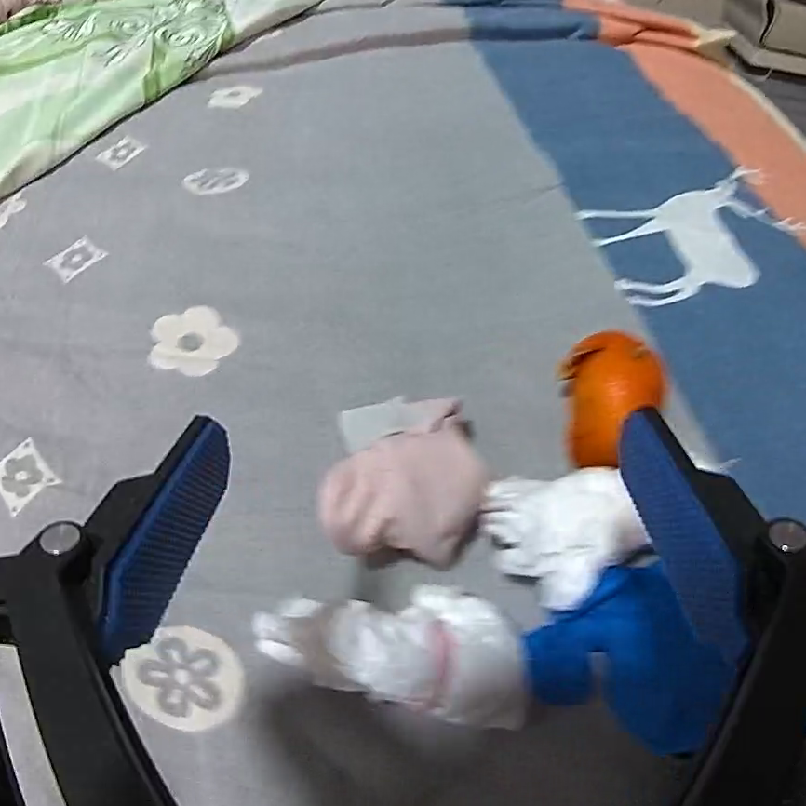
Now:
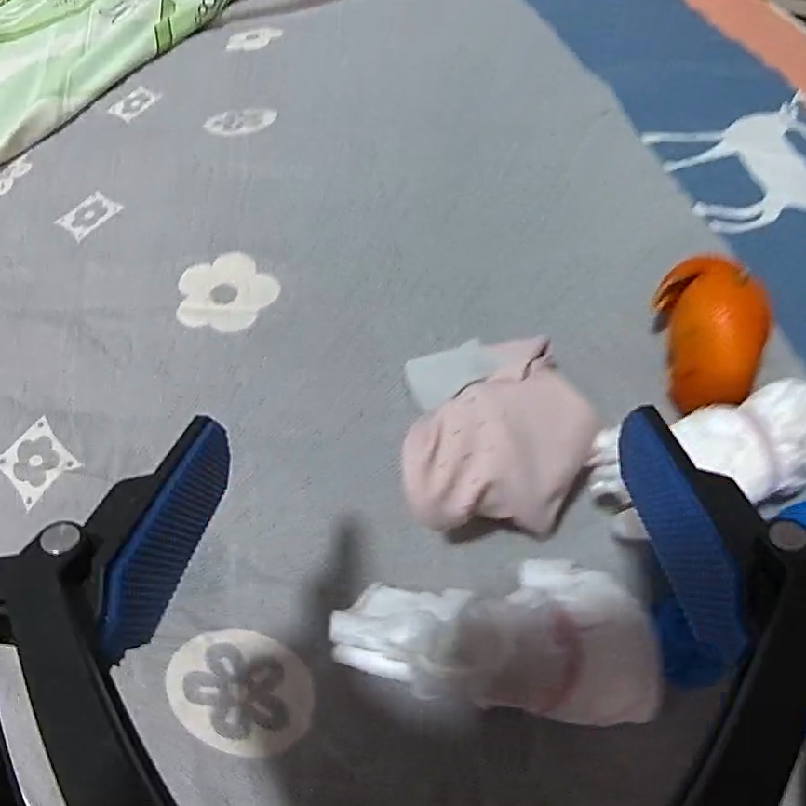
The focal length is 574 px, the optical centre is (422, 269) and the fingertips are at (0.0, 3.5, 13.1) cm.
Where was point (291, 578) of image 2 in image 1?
[229, 586]
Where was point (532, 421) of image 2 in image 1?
[428, 471]
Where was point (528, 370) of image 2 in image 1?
[437, 426]
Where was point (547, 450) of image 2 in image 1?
[440, 496]
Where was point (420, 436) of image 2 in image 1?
[335, 477]
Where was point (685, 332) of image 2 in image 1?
[584, 400]
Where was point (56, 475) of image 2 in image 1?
[39, 489]
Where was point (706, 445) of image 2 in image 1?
[582, 500]
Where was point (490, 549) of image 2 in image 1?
[396, 574]
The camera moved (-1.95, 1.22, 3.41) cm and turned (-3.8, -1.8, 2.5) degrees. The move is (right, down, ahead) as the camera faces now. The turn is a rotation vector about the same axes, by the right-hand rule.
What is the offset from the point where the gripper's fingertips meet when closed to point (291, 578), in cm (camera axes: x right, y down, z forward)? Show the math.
Match in image 1: (229, 586)
Lens distortion: too large to triangulate
Estimated depth ≈ 15.7 cm
Right of the camera ≈ -4.1 cm
Down from the camera ≈ 9.6 cm
From the fingertips = (right, down, depth) − fingertips = (-4.1, 9.6, 15.7) − (0.0, 3.5, 13.1) = (-4.1, 6.1, 2.6) cm
Between the fingers? no
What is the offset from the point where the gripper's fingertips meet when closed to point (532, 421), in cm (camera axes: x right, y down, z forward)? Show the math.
Match in image 1: (428, 471)
Lens distortion: small
With the camera's turn undone = (428, 471) rotated by (3.8, 1.8, -2.5) degrees = (454, 428)
Shift in x = 454 − 532 = -78 px
Pixels from centre = 454 − 422 = 32 px
Depth = (focal length × move right − pixels from centre × move ahead) ÷ shift = (574 × (-1.95) − 32 × 3.41) ÷ (-78) = (-1119.3 − 109.12) ÷ (-78) = -1228.42 ÷ (-78) = 15.7 cm
Right of the camera = (x − centre x) × depth ÷ focal length = (532 − 422) × 15.7 ÷ 574 = 3.0 cm
Down from the camera = (y − centre y) × depth ÷ focal length = (421 − 269) × 15.7 ÷ 574 = 4.2 cm
From the fingertips = (right, down, depth) − fingertips = (3.0, 4.2, 15.7) − (0.0, 3.5, 13.1) = (3.0, 0.7, 2.6) cm
Between the fingers? no
